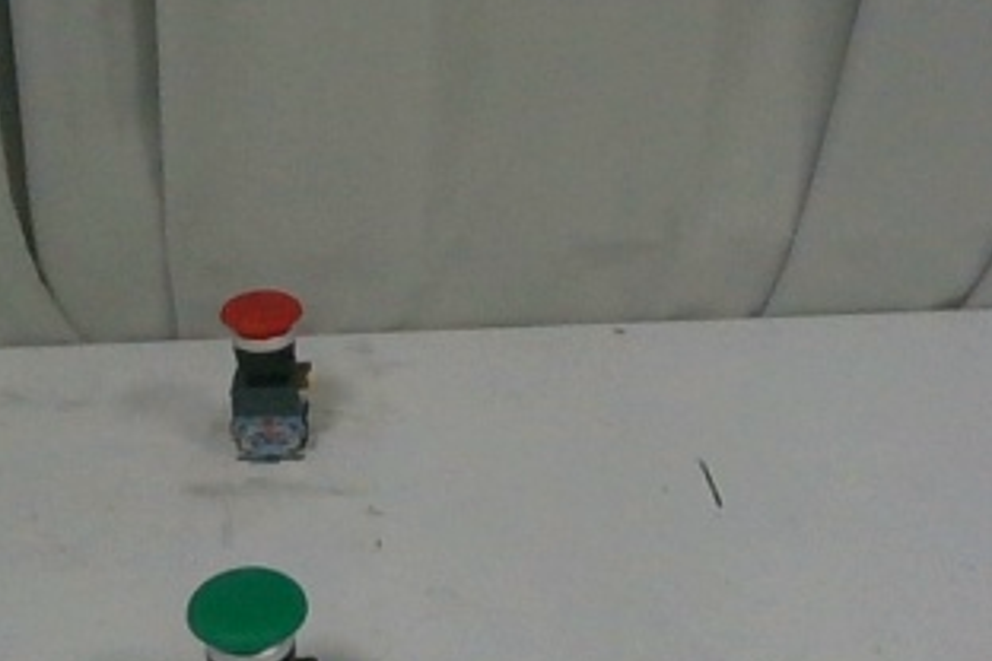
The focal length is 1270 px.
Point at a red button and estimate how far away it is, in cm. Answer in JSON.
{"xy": [259, 313], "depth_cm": 58.8}
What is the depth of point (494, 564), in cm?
54.0
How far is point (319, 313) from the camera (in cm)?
71.4
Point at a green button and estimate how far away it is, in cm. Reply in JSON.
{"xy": [246, 608], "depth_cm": 40.3}
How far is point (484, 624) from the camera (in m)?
0.51
